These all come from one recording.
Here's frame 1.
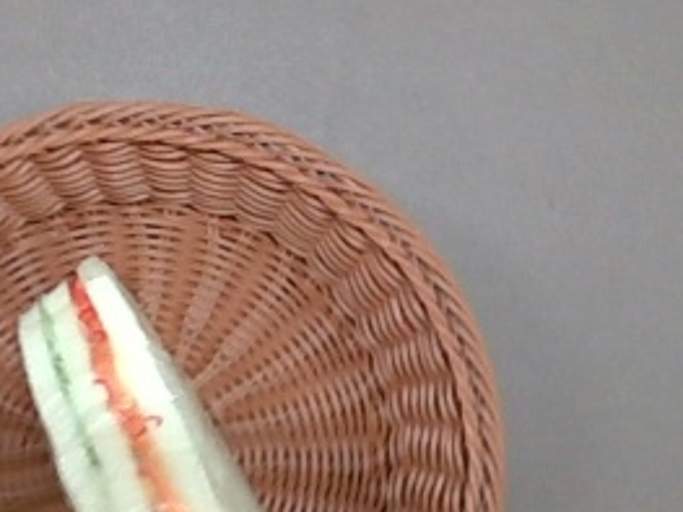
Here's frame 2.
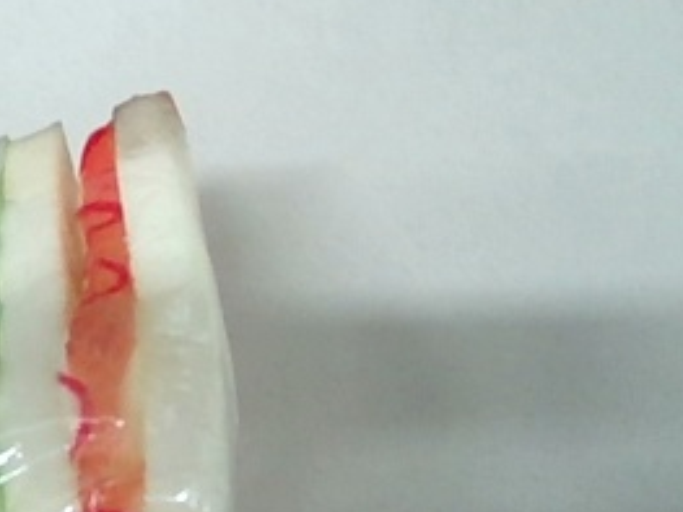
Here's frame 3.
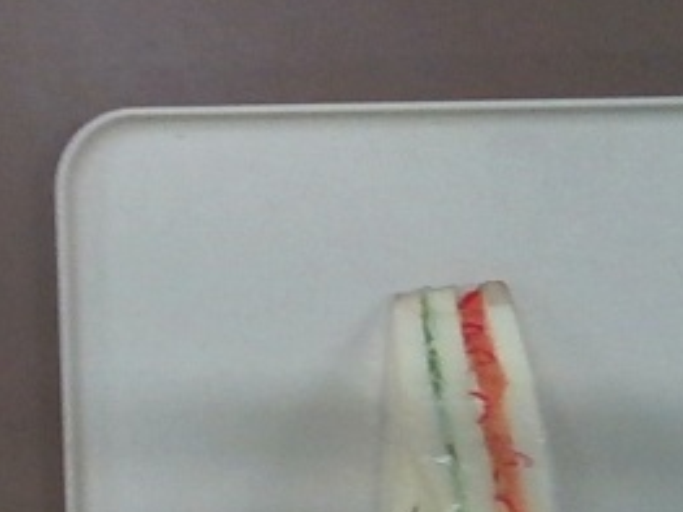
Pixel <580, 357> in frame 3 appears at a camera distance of 453 mm.
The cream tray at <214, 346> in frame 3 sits 440 mm from the camera.
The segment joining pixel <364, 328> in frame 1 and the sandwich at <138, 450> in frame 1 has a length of 134 mm.
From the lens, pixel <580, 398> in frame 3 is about 454 mm away.
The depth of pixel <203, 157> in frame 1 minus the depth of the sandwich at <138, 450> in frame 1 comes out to 56 mm.
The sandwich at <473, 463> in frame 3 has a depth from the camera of 430 mm.
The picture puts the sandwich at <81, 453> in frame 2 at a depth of 132 mm.
